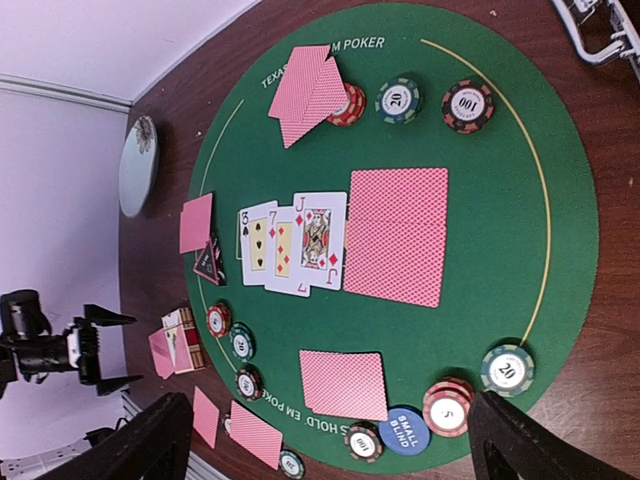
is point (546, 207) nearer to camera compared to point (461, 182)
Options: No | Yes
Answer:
Yes
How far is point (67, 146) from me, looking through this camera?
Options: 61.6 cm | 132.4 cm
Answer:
61.6 cm
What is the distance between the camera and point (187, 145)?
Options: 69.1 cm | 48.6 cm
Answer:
48.6 cm
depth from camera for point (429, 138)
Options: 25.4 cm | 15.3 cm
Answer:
25.4 cm
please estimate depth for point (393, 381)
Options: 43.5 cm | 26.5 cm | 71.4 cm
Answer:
26.5 cm
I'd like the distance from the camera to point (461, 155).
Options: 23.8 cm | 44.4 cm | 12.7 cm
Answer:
23.8 cm
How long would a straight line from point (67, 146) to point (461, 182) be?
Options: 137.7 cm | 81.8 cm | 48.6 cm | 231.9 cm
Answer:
81.8 cm
